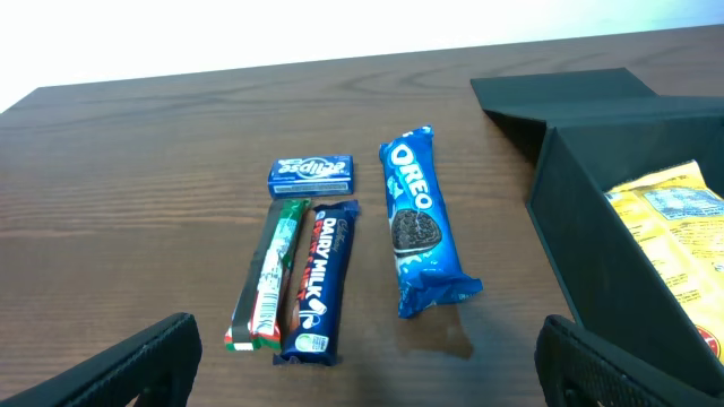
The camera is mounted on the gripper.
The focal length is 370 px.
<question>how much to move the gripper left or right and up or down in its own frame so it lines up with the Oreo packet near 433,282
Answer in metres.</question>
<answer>Right: 0.043 m / down: 0.072 m.</answer>
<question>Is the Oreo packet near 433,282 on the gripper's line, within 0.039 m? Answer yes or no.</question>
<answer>No.</answer>
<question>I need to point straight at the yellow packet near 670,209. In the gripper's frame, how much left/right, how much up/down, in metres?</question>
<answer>Right: 0.204 m / down: 0.038 m.</answer>
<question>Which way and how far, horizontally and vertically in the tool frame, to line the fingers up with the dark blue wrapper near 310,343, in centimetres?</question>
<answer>Left: 3.3 cm / down: 10.3 cm.</answer>
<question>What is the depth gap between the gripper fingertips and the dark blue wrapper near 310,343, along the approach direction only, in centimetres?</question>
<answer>9.3 cm.</answer>
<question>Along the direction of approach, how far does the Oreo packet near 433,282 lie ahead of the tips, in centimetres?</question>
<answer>11.4 cm.</answer>
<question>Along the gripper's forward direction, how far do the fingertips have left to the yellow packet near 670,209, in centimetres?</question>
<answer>14.6 cm.</answer>
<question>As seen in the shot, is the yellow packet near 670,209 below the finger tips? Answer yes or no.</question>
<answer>No.</answer>
